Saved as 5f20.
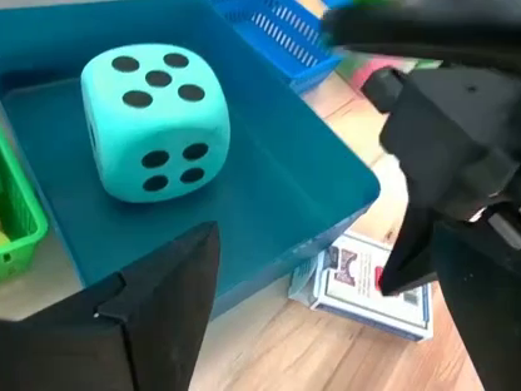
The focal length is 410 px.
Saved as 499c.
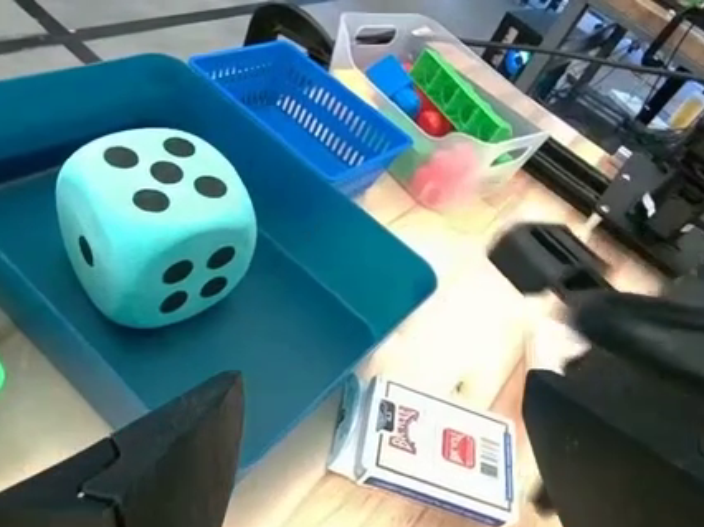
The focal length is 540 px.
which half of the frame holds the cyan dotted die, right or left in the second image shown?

Left.

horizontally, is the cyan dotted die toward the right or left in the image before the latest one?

Left.

